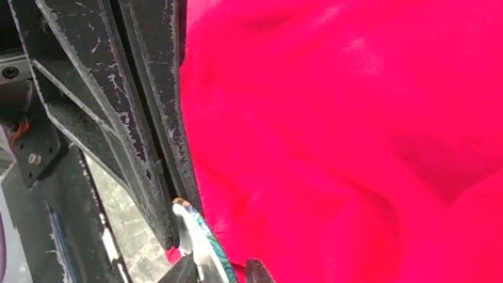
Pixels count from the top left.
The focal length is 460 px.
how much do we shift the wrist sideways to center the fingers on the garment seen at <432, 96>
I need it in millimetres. Right 115 millimetres.
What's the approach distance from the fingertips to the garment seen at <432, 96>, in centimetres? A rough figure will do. 14 centimetres.
